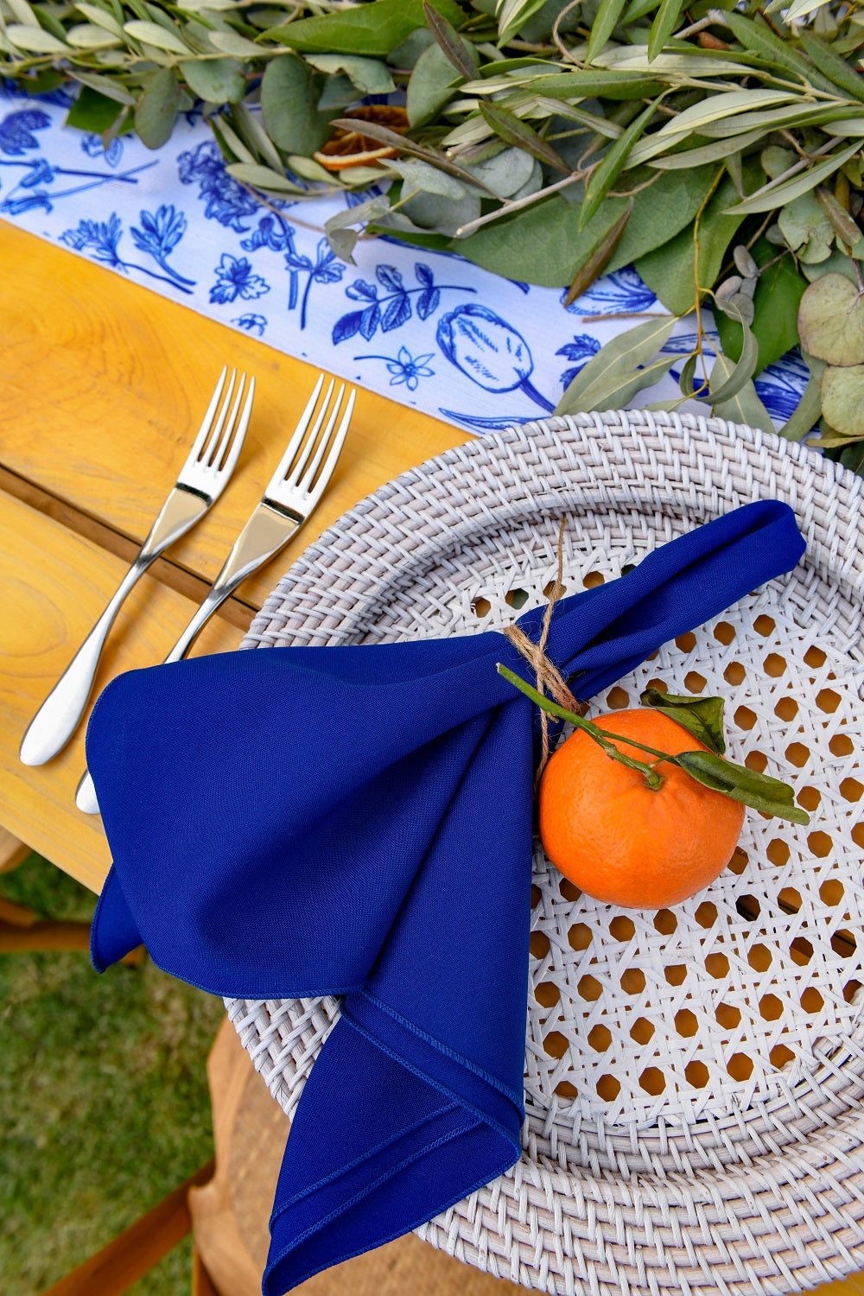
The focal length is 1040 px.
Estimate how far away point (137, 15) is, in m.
0.507
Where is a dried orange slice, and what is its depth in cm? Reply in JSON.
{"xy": [359, 142], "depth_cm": 50.2}
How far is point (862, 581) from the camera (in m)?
0.378
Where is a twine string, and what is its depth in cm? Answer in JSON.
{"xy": [543, 663], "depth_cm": 35.6}
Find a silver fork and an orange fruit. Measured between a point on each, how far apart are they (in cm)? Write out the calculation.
Silver fork: at (270, 521), depth ≈ 45.5 cm
Orange fruit: at (635, 816), depth ≈ 31.8 cm
Gap across the image ≈ 17.1 cm
Depth gap = 45.5 - 31.8 = 13.7 cm
Straight-line distance = √(gap across the image² + depth gap²) = √(17.1² + 13.7²) = 21.9 cm
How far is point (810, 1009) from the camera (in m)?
0.365
